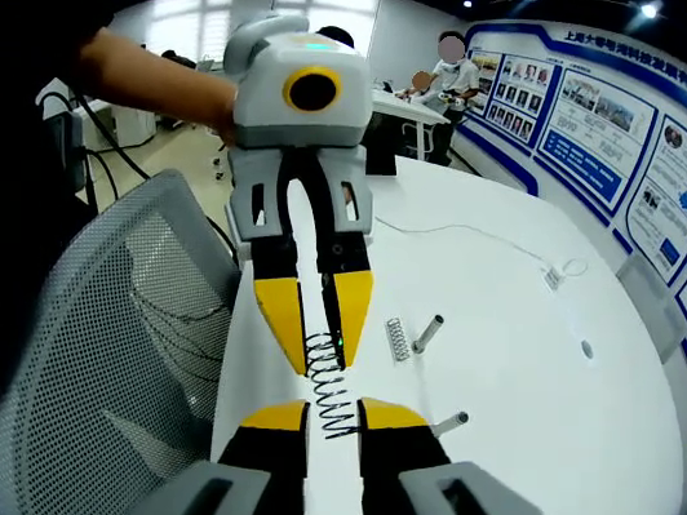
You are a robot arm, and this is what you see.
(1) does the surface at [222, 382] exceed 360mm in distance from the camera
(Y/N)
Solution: N
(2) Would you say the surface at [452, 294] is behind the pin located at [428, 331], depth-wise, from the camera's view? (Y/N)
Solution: Y
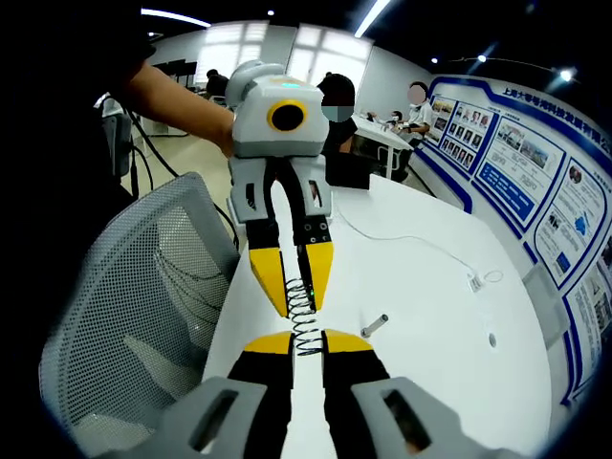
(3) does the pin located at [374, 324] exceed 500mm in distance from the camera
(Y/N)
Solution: N
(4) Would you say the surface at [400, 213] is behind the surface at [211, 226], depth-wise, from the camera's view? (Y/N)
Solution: Y
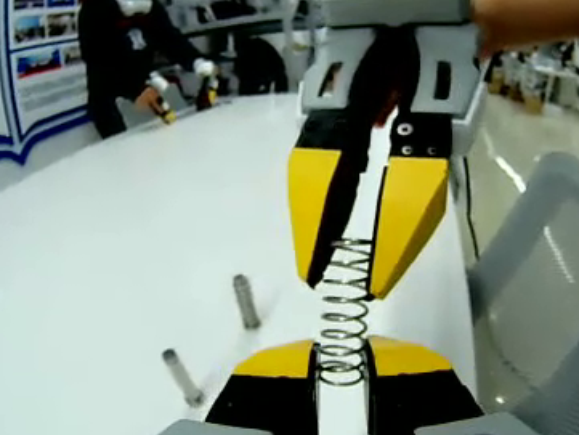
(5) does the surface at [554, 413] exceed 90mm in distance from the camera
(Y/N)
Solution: Y
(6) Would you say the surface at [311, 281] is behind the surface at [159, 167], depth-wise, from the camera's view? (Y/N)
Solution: N
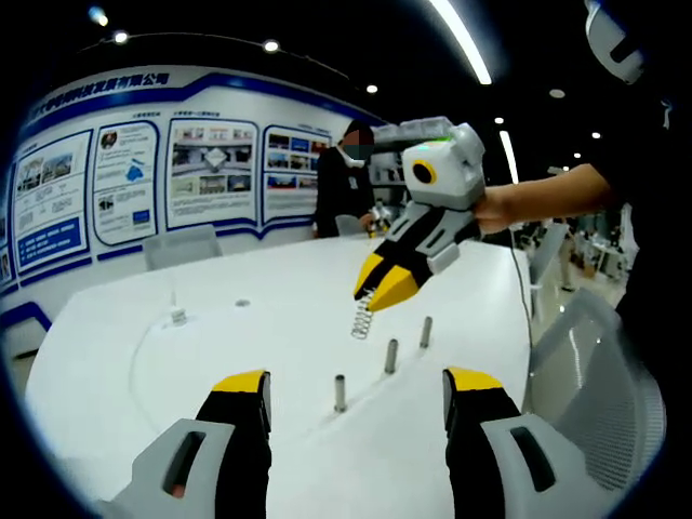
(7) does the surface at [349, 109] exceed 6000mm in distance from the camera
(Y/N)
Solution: N
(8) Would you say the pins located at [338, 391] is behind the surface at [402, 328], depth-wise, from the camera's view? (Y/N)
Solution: N
